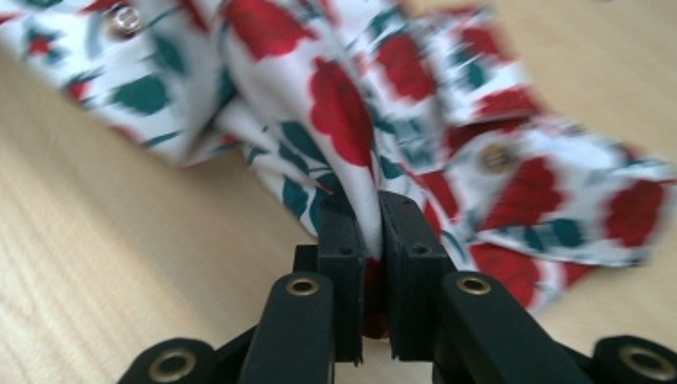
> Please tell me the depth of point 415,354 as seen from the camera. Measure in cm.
Estimated at 8.1 centimetres.
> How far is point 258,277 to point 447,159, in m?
It's about 0.096 metres.
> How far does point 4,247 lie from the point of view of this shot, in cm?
Close to 13.7 centimetres.
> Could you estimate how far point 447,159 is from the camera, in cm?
17.4 centimetres, roughly.
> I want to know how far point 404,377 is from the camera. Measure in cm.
I'd estimate 14.4 centimetres.
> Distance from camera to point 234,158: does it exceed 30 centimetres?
Nope.
